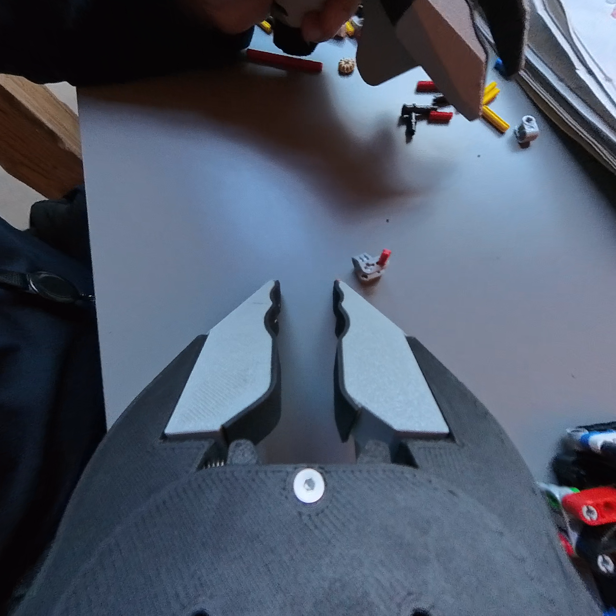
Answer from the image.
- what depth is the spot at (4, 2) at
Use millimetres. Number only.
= 165
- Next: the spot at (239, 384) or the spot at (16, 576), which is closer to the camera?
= spot at (239, 384)
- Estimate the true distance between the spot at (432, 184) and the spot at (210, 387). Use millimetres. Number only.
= 178
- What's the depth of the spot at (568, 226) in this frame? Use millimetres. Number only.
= 156
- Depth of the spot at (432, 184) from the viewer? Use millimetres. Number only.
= 170
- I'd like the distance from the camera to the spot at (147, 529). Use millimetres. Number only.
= 44
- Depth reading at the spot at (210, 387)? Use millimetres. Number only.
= 74
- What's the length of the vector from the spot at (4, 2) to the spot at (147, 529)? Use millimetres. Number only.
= 311
